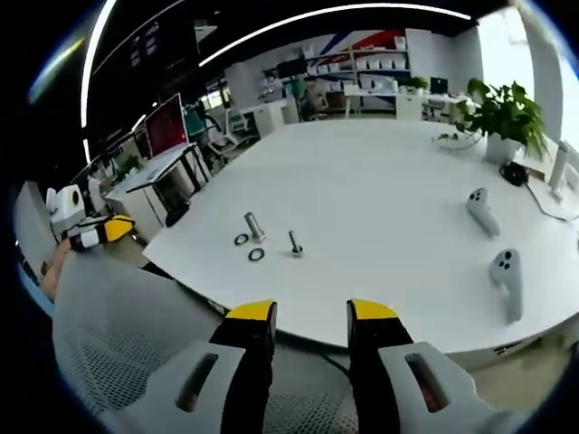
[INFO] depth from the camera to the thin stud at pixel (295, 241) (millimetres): 344
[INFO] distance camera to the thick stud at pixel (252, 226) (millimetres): 381
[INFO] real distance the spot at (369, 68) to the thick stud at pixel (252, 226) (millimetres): 5326
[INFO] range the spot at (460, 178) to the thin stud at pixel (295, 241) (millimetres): 518
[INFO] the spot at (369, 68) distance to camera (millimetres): 3582
